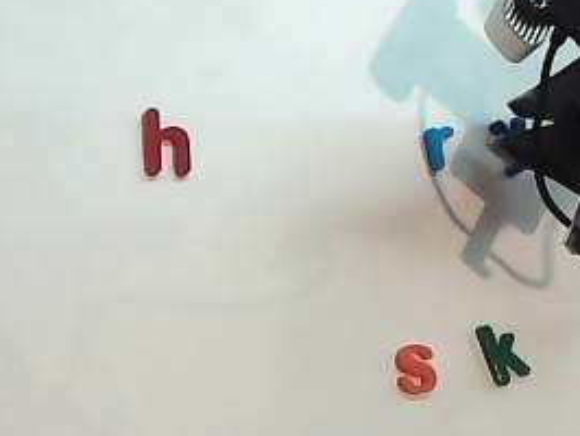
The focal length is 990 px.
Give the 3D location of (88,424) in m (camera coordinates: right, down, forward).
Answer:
(-0.082, 0.084, 0.429)

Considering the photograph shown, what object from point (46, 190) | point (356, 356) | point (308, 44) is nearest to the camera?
point (46, 190)

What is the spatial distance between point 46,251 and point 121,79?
88mm

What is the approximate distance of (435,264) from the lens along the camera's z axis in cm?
50.7

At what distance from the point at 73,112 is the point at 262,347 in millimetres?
137

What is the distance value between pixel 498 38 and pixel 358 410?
185mm

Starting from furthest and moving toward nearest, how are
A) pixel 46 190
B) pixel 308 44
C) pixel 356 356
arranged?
1. pixel 308 44
2. pixel 356 356
3. pixel 46 190

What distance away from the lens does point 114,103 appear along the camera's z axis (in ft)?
1.530

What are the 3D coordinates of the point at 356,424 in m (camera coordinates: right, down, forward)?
(0.031, 0.096, 0.470)

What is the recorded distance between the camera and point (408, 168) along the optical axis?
0.516 meters

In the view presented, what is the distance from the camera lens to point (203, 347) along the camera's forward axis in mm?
453

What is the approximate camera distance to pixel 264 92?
496 mm

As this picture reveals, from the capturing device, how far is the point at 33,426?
1.382ft

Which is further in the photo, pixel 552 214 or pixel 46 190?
pixel 552 214

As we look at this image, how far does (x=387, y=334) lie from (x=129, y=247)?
5.15 inches

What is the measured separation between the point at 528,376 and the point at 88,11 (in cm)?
28.5

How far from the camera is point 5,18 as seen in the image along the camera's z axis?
45.8 cm

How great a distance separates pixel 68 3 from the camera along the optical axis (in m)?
0.471

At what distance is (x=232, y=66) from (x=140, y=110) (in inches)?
2.08

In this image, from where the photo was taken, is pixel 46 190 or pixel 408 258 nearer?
pixel 46 190

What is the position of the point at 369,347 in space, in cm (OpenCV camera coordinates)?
(3.9, 6.3, 48.2)

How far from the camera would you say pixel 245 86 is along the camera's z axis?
493mm
